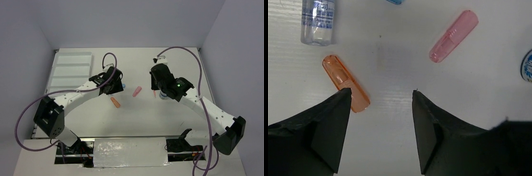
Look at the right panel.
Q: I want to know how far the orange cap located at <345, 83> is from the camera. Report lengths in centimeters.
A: about 23.6 centimeters
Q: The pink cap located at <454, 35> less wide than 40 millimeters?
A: yes
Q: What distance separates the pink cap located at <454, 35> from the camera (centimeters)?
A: about 25.6 centimeters
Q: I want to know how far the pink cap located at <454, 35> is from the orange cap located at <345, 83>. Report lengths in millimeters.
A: about 159 millimeters
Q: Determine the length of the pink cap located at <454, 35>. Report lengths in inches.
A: about 3.4 inches
